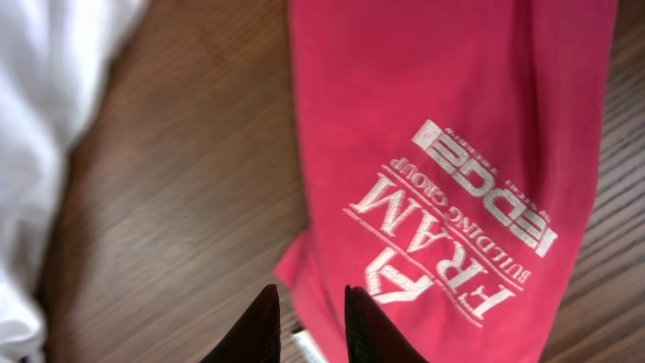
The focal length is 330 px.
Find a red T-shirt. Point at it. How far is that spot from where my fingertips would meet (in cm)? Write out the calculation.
Where the fingertips would meet: at (318, 300), depth ~ 9.5 cm
Red T-shirt: at (454, 92), depth ~ 17.3 cm
Forward = object depth - fingertip depth = 17.3 - 9.5 = 7.8 cm
Right of the fingertips ~ 7.2 cm
Down from the fingertips ~ -8.2 cm
Total distance = sqrt(forward**2 + right**2 + down**2) = sqrt(7.8**2 + 7.2**2 + (-8.2)**2) = 13.4 cm
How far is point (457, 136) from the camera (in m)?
0.174
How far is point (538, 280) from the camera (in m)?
0.174
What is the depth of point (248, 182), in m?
0.191
